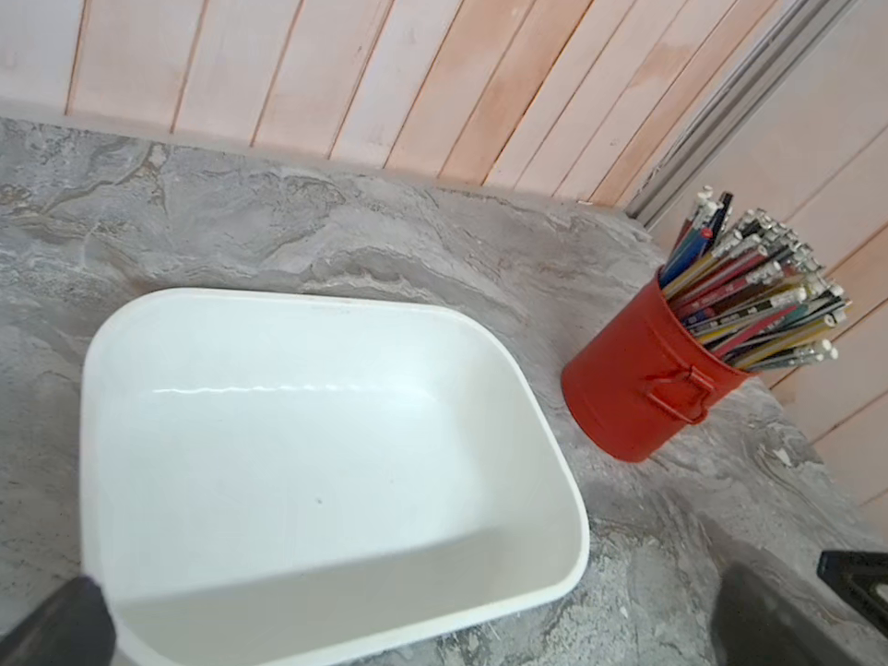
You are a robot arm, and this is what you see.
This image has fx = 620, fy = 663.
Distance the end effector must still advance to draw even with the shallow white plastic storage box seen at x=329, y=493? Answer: 6.9 in
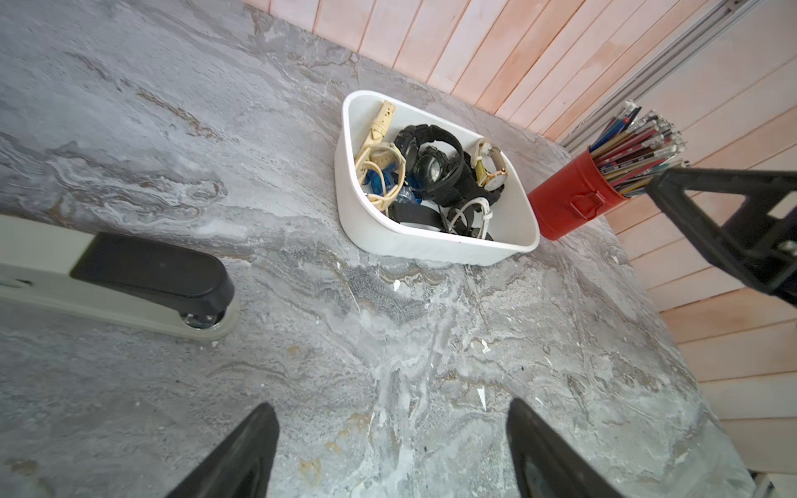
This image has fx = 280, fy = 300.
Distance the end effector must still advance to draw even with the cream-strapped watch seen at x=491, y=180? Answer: 10.6 in
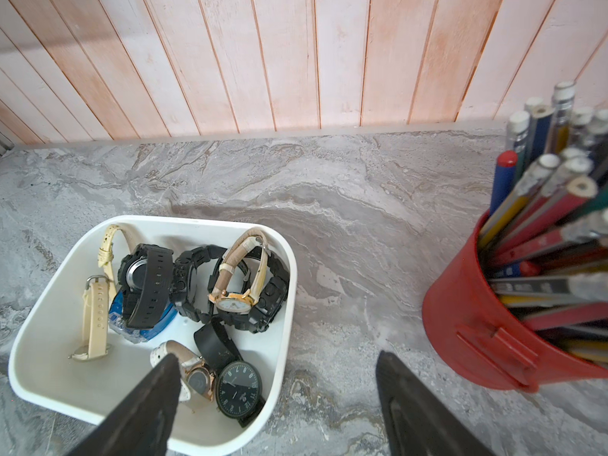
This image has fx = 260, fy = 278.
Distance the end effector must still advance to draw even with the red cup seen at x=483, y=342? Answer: 2.0 in
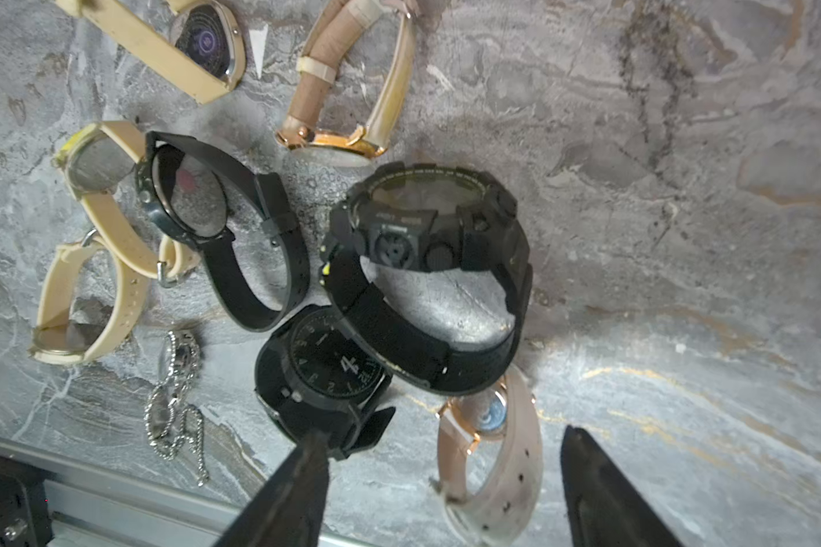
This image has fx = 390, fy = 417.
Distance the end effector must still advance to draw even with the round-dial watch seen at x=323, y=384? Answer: 1.7 in
